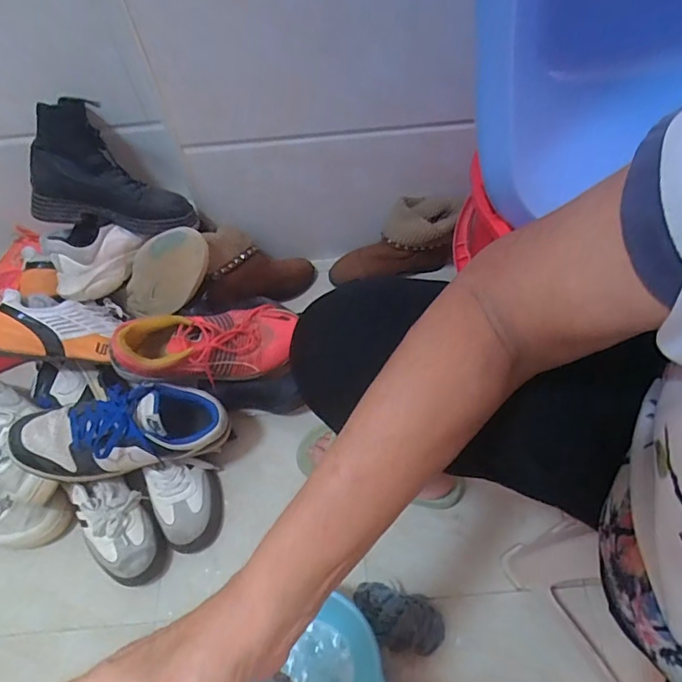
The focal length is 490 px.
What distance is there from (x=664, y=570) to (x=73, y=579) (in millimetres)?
755

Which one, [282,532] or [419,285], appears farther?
[419,285]

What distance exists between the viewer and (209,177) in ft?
2.79

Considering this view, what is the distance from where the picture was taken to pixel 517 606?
67.9 cm

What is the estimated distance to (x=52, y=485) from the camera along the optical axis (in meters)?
0.67

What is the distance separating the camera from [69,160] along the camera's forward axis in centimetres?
73.9

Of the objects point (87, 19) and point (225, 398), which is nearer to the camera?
point (87, 19)

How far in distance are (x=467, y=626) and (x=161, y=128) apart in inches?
34.77

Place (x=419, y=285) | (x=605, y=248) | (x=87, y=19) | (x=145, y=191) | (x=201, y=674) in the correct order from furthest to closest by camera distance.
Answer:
(x=145, y=191) → (x=87, y=19) → (x=419, y=285) → (x=605, y=248) → (x=201, y=674)

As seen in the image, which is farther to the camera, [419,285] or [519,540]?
[519,540]

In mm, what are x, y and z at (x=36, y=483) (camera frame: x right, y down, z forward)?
(-412, 193, 664)

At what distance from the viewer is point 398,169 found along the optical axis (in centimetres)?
88.3

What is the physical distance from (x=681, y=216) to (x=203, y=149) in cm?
73.6

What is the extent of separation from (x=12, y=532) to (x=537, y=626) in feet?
2.46

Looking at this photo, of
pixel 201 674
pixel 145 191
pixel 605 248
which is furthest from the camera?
pixel 145 191

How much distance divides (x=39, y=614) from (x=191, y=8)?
34.38 inches

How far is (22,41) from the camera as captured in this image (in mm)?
717

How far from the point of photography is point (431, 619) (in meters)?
0.65

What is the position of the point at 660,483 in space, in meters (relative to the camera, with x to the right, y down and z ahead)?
(0.154, 0.069, 0.237)

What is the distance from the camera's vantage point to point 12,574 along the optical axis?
724 mm

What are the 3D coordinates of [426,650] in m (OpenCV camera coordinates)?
(0.111, 0.400, 0.635)

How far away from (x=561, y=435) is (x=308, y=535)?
24.7 cm

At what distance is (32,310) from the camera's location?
2.467ft
